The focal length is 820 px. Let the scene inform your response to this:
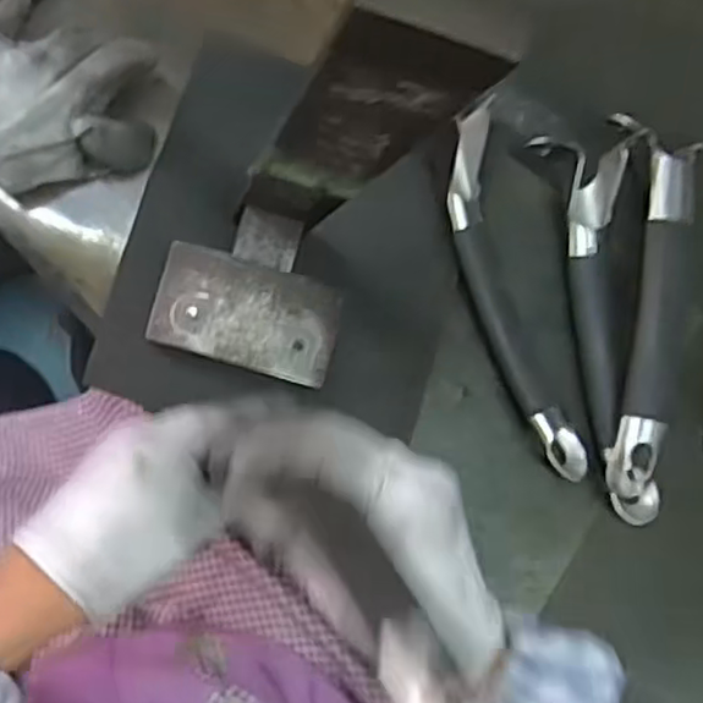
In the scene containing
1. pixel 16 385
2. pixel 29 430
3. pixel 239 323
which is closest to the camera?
pixel 239 323

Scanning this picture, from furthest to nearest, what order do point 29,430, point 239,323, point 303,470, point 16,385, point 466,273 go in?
point 16,385 > point 29,430 > point 466,273 > point 239,323 > point 303,470

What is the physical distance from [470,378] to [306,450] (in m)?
0.182

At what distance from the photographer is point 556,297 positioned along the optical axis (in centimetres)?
48.9

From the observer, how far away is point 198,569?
0.496 meters

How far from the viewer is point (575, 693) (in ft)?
1.080

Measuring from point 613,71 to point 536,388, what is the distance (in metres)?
0.195

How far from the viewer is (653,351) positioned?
468mm

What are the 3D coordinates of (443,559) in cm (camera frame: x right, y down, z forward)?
(3.3, 7.7, 31.3)

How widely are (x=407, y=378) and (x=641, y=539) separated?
180 mm

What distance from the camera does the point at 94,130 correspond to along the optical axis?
38.6 centimetres

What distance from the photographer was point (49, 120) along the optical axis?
0.375 meters

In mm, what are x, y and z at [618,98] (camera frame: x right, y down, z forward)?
(158, -151, 503)

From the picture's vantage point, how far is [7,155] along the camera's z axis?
1.230 ft

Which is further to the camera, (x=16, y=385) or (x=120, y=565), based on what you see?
(x=16, y=385)

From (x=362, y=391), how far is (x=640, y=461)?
0.164 metres

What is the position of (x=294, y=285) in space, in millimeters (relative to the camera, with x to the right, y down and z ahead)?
(-29, -32, 400)

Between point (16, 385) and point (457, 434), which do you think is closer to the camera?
point (457, 434)

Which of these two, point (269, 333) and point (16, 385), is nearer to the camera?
point (269, 333)

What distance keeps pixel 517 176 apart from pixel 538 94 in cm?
5.0

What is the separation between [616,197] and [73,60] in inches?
12.14

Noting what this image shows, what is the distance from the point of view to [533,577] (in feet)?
1.579

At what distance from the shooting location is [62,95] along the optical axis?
1.214ft
